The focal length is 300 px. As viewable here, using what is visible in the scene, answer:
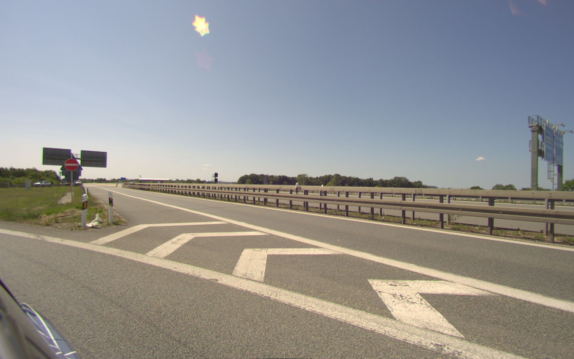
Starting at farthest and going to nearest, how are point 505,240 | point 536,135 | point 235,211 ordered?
point 536,135 → point 235,211 → point 505,240

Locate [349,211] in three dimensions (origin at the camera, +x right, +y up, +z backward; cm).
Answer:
(336, -159, -1488)

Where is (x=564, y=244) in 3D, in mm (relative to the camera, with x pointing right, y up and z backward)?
(6428, -1456, -6801)

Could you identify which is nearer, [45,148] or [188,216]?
[188,216]

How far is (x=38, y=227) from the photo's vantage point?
1002 cm

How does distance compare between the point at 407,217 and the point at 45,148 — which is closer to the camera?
the point at 407,217

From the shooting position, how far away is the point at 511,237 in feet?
24.8

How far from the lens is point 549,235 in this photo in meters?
8.13

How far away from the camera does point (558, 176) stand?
45759 mm

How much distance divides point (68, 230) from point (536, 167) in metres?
45.9

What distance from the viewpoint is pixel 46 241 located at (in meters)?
7.49

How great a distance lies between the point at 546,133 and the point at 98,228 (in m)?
47.7

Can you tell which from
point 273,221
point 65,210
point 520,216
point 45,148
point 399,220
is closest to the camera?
point 520,216

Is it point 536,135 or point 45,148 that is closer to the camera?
point 536,135

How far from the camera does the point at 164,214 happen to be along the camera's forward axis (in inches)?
486

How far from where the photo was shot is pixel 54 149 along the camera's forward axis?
250 feet

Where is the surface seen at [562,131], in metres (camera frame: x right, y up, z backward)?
(38.88, 6.40, -41.43)

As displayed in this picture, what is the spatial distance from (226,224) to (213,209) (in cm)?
570

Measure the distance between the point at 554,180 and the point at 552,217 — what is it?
53.2m

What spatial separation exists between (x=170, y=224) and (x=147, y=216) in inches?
115

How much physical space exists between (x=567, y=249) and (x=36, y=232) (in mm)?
13493

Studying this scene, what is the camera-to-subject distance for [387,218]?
1186 centimetres

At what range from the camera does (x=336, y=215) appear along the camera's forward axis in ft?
41.3
